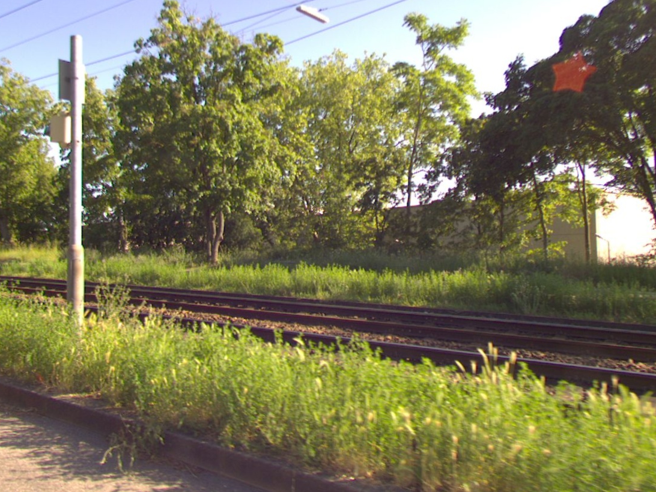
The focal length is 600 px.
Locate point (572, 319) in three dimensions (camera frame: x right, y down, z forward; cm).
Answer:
(411, 119, 1044)

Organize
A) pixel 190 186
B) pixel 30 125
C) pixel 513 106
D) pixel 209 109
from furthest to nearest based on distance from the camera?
1. pixel 30 125
2. pixel 190 186
3. pixel 513 106
4. pixel 209 109

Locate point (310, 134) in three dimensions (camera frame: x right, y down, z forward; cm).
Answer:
(-148, -876, 4786)

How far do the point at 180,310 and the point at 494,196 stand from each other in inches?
603

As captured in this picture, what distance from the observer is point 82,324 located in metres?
10.9

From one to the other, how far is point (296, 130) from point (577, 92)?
25034mm

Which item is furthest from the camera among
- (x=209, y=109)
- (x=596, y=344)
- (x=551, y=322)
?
(x=209, y=109)

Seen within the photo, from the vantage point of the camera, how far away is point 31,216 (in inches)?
1797

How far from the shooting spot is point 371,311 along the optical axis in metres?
12.0

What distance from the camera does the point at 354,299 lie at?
13213 millimetres

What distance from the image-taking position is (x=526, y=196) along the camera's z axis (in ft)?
94.4

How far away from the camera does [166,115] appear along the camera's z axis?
72.8 ft

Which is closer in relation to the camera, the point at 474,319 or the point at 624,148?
the point at 474,319

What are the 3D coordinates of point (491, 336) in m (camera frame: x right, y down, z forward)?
(2.57, 1.39, 9.74)

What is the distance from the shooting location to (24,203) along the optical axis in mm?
46663

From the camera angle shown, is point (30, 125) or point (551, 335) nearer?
point (551, 335)

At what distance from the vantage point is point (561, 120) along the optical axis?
2016 centimetres

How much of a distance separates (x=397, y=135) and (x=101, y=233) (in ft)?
77.9

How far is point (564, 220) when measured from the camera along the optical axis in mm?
34745

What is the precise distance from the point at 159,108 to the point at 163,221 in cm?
1562

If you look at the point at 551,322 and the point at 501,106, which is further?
the point at 501,106

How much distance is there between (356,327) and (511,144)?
1450 centimetres

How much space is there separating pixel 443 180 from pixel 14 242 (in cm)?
3888
